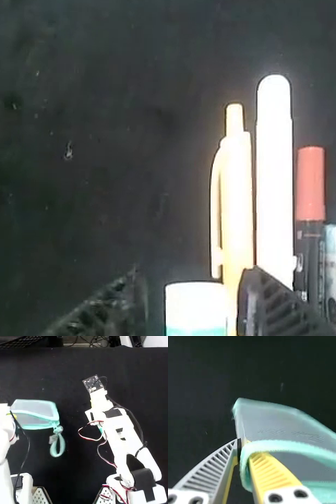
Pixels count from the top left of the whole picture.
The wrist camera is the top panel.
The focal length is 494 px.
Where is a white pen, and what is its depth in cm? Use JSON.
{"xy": [274, 177], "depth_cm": 17.2}
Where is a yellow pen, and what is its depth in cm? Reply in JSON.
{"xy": [230, 241], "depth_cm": 17.3}
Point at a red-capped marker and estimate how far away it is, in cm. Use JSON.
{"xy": [309, 220], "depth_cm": 17.4}
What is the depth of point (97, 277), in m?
0.17
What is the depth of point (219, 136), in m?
0.18
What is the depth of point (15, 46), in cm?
17.5
